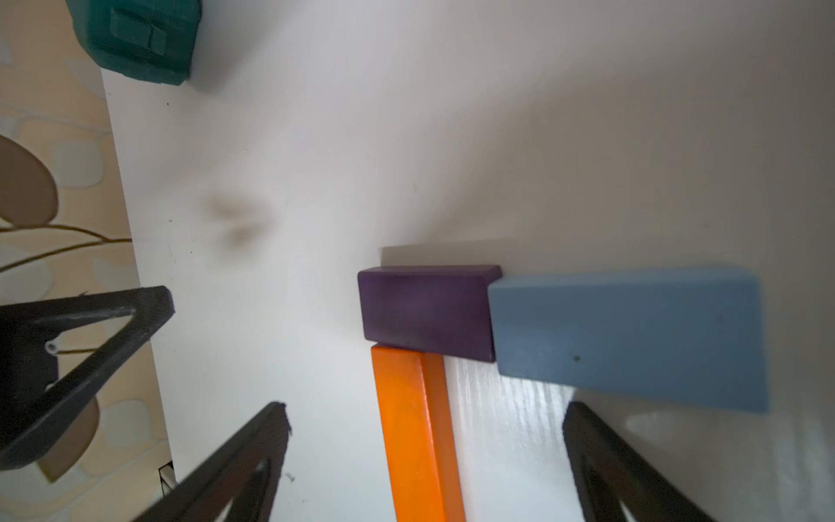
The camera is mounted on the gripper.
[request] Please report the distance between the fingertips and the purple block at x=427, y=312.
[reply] 3.6 cm, roughly.
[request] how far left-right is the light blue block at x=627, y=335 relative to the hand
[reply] 5.4 cm right, more or less.
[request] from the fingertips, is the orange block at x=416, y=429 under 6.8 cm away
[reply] Yes.
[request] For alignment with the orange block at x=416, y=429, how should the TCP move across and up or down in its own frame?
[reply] Move the gripper 0.2 cm left and 2.8 cm down.
